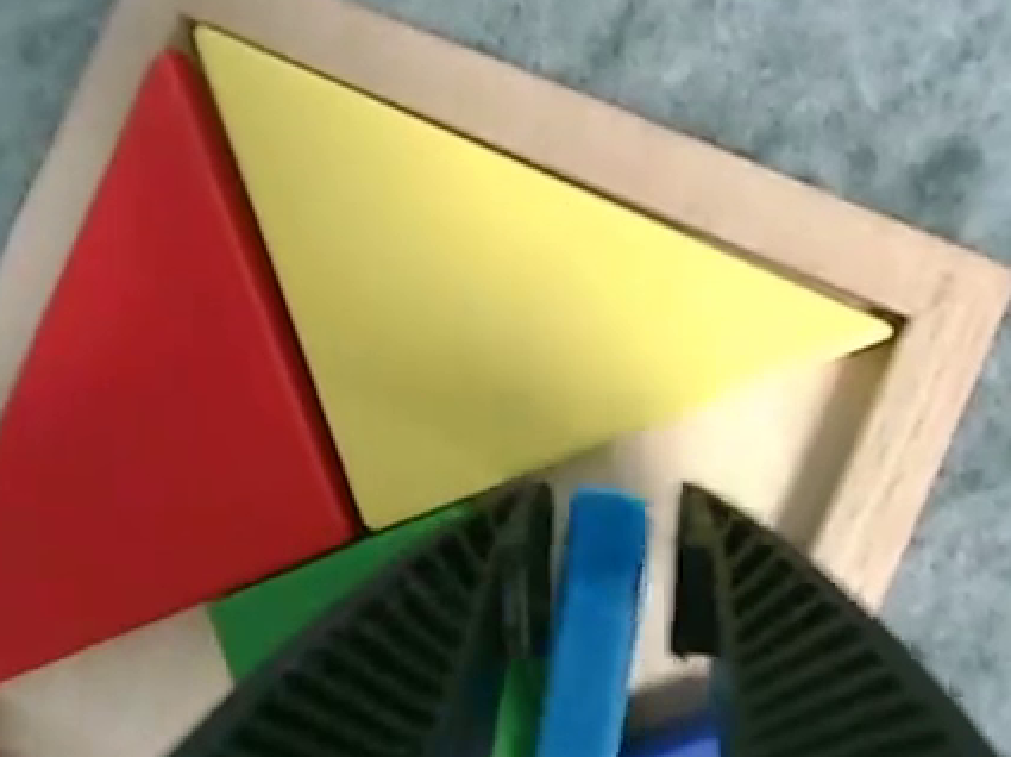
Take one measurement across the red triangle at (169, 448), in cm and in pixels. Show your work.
Real span ≈ 4.8 cm
Endpoints: (14, 383), (350, 525)
Apparent span = √((350 - 14)² + (525 - 383)²) = 365 px
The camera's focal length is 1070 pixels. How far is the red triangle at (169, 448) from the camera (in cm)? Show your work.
Depth = focal length × real span / apparent span = 1070 × 4.8 / 365 = 14.1 cm
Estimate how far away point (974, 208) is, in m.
0.138
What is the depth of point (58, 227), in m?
0.140
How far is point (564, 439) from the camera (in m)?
0.132
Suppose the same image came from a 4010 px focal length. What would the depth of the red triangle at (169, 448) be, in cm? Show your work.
Depth = focal length × real span / apparent span = 4010 × 4.8 / 365 = 52.7 cm
